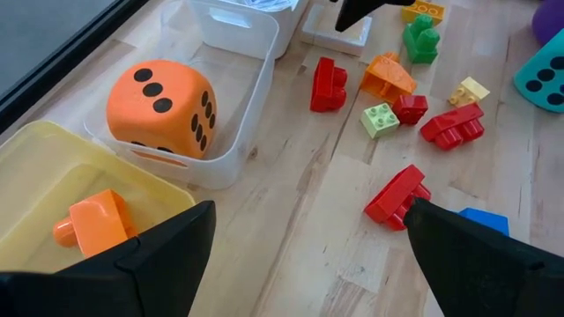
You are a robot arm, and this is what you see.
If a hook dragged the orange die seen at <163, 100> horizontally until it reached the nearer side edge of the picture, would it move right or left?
left

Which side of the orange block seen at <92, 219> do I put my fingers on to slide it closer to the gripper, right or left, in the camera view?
left

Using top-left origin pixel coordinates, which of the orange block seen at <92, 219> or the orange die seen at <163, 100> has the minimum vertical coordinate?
the orange die

